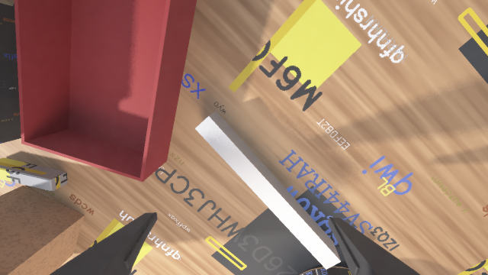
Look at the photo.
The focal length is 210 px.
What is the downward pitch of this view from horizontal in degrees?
72
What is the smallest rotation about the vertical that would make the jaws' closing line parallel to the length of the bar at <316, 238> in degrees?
47
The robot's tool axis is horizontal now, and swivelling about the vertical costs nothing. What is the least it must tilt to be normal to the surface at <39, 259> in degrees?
0
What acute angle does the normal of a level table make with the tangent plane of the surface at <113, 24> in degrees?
90
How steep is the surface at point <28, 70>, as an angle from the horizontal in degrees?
90
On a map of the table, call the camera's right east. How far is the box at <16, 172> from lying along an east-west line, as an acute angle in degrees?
11
